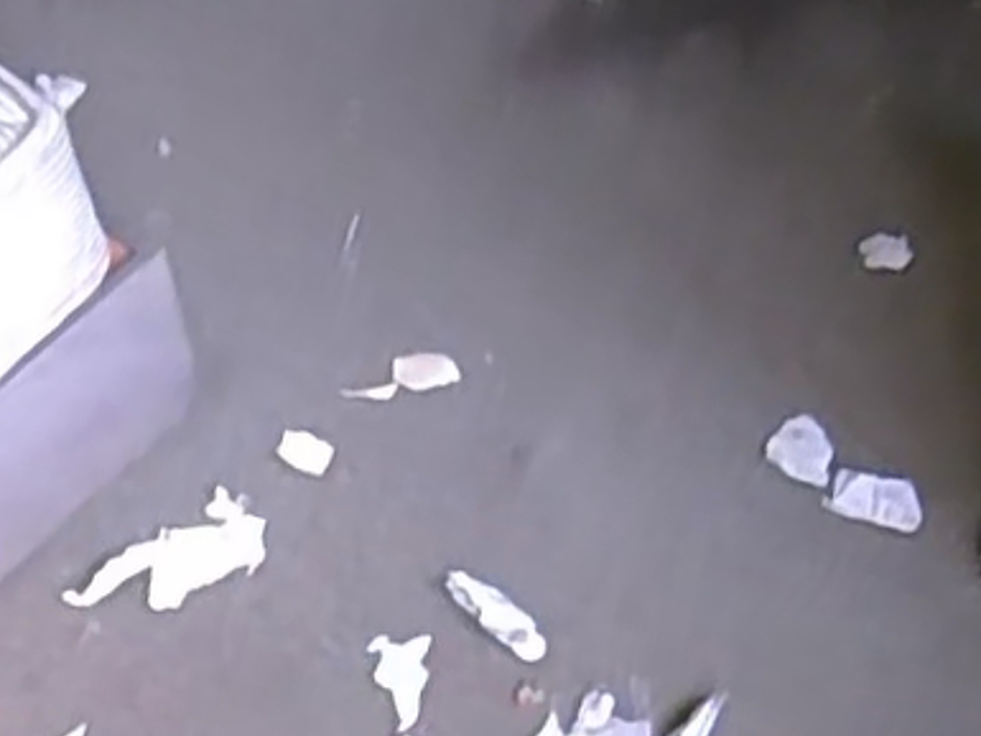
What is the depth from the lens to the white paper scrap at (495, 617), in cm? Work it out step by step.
Opposite edges: (447, 574), (545, 656)
True size across the line of sight: about 12.3 cm
Apparent size = sqrt((545 - 447)^2 + (656 - 574)^2) = 128 px
Focal length: about 1490 px
Distance = focal length * true size / apparent size = 1490 * 12.3 / 128 = 143.2 cm
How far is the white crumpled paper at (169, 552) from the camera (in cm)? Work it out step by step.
Opposite edges: (73, 608), (243, 498)
True size across the line of sight: about 20.1 cm
Apparent size = sqrt((243 - 73)^2 + (608 - 498)^2) = 202 px
Distance = focal length * true size / apparent size = 1490 * 20.1 / 202 = 148.3 cm
